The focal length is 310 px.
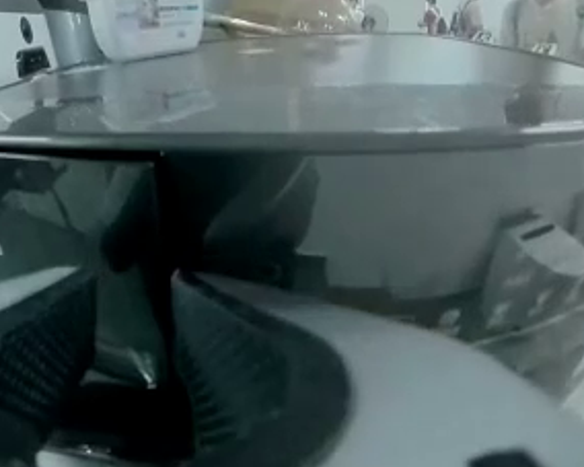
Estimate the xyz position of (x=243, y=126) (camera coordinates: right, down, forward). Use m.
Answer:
(-0.015, -0.035, 0.102)

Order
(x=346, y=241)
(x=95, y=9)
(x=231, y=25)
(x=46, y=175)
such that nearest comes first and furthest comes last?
(x=46, y=175)
(x=346, y=241)
(x=95, y=9)
(x=231, y=25)

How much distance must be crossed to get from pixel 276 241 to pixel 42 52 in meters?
0.620

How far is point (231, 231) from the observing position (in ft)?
0.354

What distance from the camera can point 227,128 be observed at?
9.9 cm

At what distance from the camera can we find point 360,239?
0.412 feet

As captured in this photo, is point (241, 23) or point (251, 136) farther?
point (241, 23)

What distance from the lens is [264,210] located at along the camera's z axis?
107 millimetres

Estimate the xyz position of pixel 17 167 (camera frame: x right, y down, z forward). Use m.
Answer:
(-0.093, -0.017, 0.078)

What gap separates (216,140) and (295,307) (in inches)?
2.16

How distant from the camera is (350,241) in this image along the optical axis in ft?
0.403

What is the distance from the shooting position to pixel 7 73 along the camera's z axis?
28.2 cm

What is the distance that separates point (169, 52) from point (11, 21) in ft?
1.015

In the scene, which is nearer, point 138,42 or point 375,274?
point 375,274

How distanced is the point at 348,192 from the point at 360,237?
29 mm

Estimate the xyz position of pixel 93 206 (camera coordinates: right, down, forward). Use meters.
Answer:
(-0.063, -0.005, 0.089)

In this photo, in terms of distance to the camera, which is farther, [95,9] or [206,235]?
[95,9]

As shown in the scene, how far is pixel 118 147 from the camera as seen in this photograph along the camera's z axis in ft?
0.281

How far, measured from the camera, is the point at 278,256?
116mm

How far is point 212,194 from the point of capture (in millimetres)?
100

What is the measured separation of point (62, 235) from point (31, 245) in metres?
0.018

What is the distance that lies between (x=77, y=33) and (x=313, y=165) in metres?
1.037

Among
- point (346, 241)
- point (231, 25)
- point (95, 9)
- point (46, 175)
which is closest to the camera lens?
point (46, 175)
